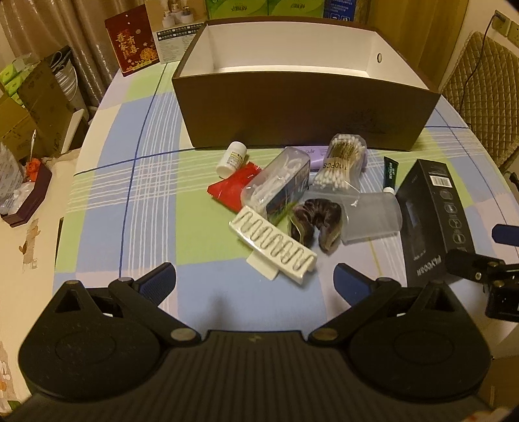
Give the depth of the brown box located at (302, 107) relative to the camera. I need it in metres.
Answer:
about 0.27 metres
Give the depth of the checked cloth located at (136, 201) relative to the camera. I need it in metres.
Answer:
about 0.30 metres
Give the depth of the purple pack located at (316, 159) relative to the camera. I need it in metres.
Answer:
about 0.30 metres
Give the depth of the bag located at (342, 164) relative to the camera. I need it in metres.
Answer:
about 0.26 metres
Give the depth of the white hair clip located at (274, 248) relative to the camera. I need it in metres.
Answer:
about 0.21 metres
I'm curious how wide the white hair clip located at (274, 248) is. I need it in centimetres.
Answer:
about 3 centimetres
